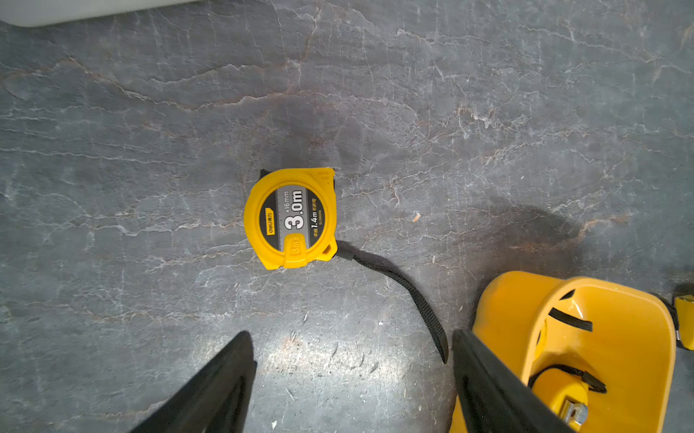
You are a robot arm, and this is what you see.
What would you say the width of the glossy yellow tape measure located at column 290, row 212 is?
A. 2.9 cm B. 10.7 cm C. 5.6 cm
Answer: C
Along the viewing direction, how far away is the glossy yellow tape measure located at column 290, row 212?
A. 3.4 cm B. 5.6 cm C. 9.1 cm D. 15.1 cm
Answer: D
